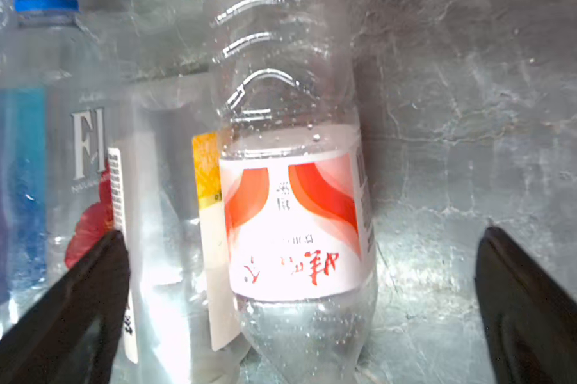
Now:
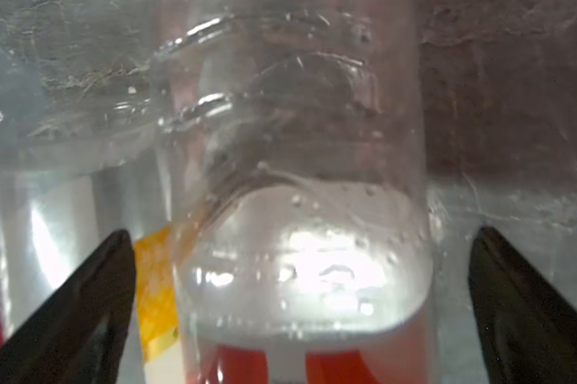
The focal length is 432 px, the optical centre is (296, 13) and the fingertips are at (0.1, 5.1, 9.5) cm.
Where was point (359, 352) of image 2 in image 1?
[315, 163]
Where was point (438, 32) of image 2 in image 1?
[369, 26]
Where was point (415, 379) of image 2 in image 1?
[346, 184]
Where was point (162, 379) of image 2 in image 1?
[209, 219]
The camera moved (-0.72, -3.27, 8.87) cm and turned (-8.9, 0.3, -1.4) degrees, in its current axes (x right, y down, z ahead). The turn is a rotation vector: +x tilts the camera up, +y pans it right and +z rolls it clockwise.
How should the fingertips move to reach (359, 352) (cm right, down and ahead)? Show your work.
Match in image 1: (315, 163)
Lens distortion: small
With the camera's turn undone = (315, 163) rotated by (8.9, -0.3, 1.4) degrees = (309, 91)
Disparity in y = 91 - 352 = -261 px
Pixels from centre = 91 - 13 = 78 px
Depth = (focal length · move down - pixels from centre · move ahead) / disparity = (432 · (-3.27) - 78 · 8.87) / (-261) = (-1412.64 - 691.86) / (-261) = -2104.5 / (-261) = 8.1 cm
Right of the camera ≈ 1.2 cm
Down from the camera ≈ 5.9 cm
From the fingertips = (right, down, depth) - fingertips = (1.2, 5.9, 8.1) - (0.1, 5.1, 9.5) = (1.1, 0.8, -1.4) cm
Between the fingers? yes
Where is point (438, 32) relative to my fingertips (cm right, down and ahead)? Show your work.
Match in image 1: (369, 26)
Lens distortion: small
With the camera's turn undone = (369, 26) rotated by (8.9, -0.3, 1.4) degrees = (368, -40)
Disparity in y = -40 - 32 = -72 px
Pixels from centre = -40 - 13 = -53 px
Depth = (focal length · move down - pixels from centre · move ahead) / disparity = (432 · (-3.27) - (-53) · 8.87) / (-72) = (-1412.64 - (-470.11)) / (-72) = -942.53 / (-72) = 13.1 cm
Right of the camera = (x - centre x) · depth / focal length = (438 - 296) · 13.1 / 432 = 4.3 cm
Down from the camera = (y - centre y) · depth / focal length = (32 - 13) · 13.1 / 432 = 0.6 cm
From the fingertips = (right, down, depth) - fingertips = (4.3, 0.6, 13.1) - (0.1, 5.1, 9.5) = (4.2, -4.5, 3.6) cm
Between the fingers? no
